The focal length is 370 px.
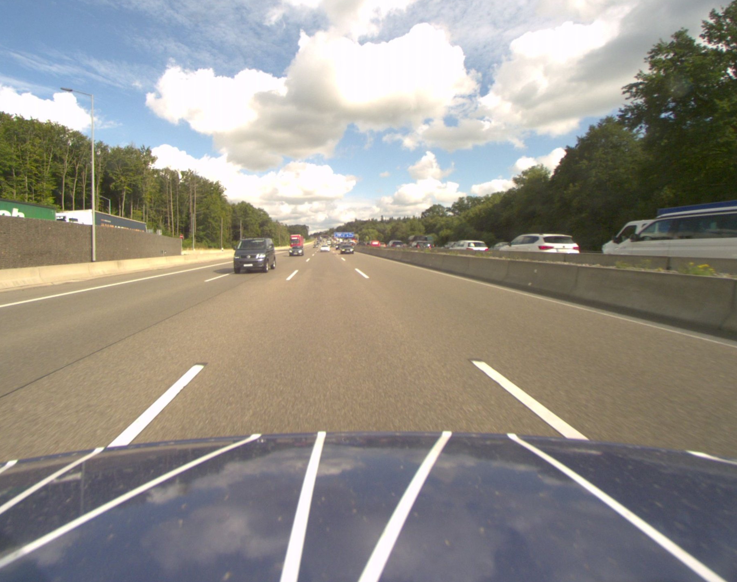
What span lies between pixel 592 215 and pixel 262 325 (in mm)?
65814

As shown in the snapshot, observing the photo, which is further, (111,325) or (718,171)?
(718,171)

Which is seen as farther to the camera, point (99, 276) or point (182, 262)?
point (182, 262)

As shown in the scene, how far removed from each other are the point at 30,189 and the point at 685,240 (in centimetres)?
9907

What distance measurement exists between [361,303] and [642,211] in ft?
184

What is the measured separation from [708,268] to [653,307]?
5.29ft

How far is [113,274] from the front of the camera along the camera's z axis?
20.5 meters

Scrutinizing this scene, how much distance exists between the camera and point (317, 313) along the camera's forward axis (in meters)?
8.85

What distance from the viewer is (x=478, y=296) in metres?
11.2

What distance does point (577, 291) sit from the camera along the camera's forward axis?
992cm

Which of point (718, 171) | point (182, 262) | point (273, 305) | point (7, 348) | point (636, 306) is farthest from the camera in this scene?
point (718, 171)

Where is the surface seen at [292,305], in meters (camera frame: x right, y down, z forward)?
(-2.16, 0.37, 10.10)

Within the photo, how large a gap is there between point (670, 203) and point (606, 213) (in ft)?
30.9

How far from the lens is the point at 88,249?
2359 cm

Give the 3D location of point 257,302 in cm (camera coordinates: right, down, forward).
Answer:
(-335, 31, 1067)

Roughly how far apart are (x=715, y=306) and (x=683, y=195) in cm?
5300

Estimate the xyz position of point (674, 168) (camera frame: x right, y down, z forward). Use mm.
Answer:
(33535, -14004, 44636)

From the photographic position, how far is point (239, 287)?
1408 cm

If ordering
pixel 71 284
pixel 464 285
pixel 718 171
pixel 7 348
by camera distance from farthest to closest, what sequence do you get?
pixel 718 171 > pixel 71 284 > pixel 464 285 > pixel 7 348

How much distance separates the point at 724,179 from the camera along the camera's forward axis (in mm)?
43106

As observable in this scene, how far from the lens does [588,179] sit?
6185cm

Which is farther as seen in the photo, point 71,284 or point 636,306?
point 71,284

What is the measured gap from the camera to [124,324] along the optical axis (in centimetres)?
769
